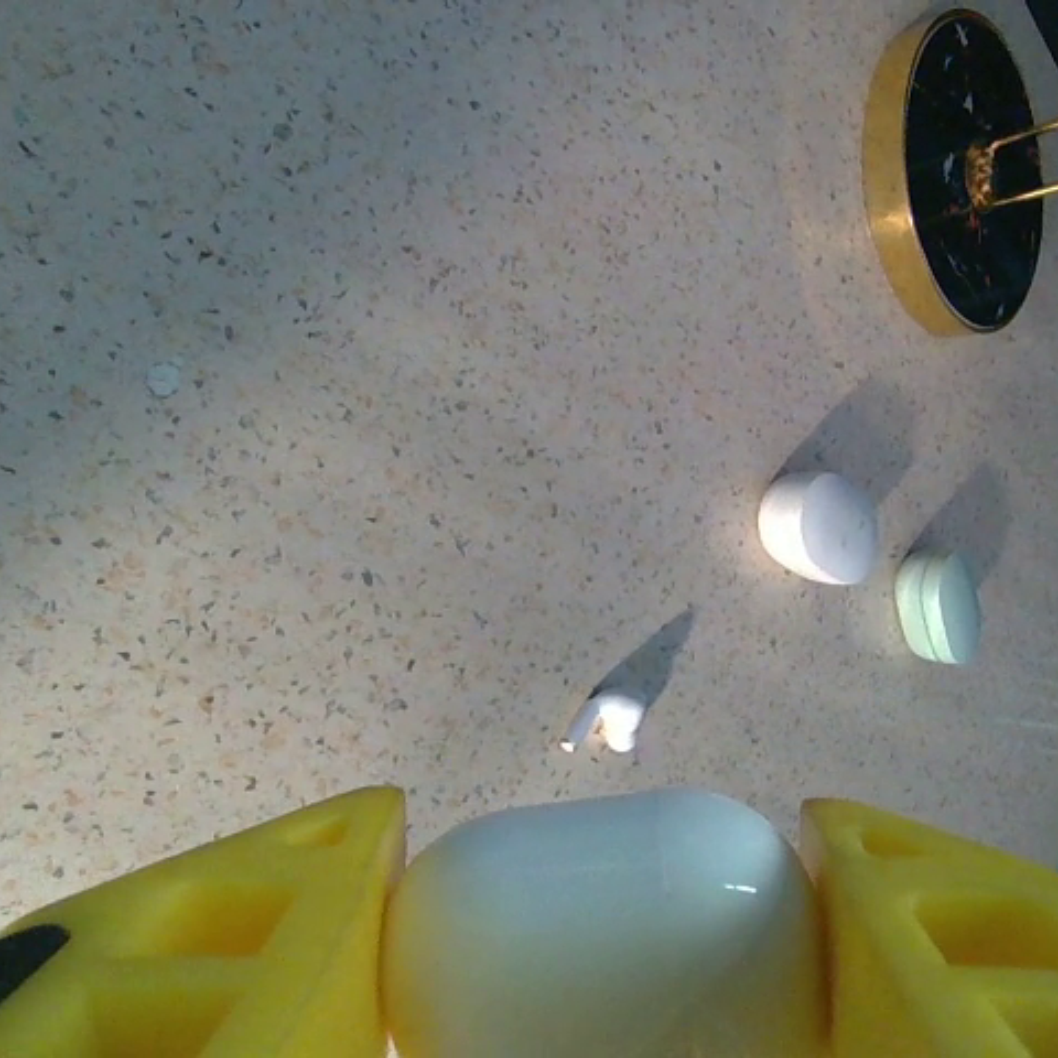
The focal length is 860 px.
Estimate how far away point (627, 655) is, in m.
0.307
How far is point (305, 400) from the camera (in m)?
0.225
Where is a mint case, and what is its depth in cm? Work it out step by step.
Location: (937, 607)
Edges: (936, 552), (936, 662)
Span in the image = 662 - 552 = 110 px
Actual span ~ 5.6 cm
Distance = focal length * actual span / span in the image = 860 * 5.6 / 110 = 43.8 cm
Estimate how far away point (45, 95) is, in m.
0.184
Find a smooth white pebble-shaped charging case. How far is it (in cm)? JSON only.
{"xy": [605, 904], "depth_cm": 7.1}
